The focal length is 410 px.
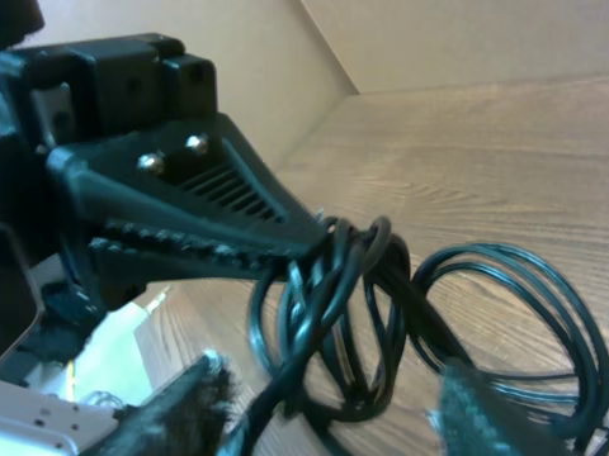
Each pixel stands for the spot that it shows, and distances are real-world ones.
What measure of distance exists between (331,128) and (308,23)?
0.28 meters

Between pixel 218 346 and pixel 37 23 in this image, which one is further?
pixel 218 346

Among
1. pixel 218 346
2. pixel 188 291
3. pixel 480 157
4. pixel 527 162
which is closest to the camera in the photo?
pixel 527 162

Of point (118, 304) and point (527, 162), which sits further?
point (527, 162)

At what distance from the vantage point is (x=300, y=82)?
1.08m

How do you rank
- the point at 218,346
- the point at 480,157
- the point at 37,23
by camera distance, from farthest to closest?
the point at 218,346
the point at 480,157
the point at 37,23

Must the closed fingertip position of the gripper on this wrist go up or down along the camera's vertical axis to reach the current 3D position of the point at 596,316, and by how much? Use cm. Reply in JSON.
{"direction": "down", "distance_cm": 4.8}

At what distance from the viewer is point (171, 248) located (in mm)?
143

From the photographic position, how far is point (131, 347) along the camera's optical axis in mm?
936

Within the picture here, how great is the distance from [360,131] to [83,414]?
0.74 m

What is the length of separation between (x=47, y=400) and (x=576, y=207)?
58.3cm

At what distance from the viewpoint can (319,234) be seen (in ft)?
0.44

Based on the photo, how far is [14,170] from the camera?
144 millimetres

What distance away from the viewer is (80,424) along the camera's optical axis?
404mm

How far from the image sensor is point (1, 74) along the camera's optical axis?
131 millimetres

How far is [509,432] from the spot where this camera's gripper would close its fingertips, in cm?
4.2

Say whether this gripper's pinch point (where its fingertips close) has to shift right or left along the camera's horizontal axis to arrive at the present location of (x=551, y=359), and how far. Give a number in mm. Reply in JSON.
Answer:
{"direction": "right", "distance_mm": 220}

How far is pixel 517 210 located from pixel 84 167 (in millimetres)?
497

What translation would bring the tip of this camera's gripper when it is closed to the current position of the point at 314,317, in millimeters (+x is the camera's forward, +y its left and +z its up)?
(26, 5, 8)

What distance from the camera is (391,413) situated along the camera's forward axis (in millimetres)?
433

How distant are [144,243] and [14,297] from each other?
40 mm

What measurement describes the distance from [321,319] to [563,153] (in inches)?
20.76

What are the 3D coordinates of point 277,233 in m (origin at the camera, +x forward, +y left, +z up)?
(0.132, 0.008, -0.002)

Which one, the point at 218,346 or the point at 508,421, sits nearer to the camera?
the point at 508,421

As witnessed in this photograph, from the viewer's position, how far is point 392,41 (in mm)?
836

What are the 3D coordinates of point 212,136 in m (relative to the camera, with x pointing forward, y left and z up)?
(0.160, 0.035, 0.035)

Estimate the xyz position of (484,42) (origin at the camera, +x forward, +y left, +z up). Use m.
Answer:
(0.672, -0.305, 0.317)
